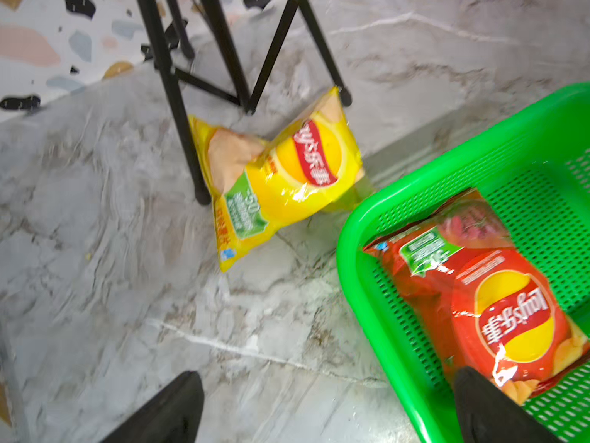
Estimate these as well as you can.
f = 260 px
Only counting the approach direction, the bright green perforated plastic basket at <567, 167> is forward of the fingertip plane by 27.7 cm.
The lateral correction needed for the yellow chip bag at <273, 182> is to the left.
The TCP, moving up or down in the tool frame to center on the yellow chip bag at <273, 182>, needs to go 1.4 cm up.
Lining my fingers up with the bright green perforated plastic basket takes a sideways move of 31.4 cm to the right.
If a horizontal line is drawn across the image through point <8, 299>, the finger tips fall below it.
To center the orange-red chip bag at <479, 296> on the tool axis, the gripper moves 14.3 cm to the right and 7.0 cm down.
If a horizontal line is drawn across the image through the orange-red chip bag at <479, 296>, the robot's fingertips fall below it.
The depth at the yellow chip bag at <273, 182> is 26.1 cm.
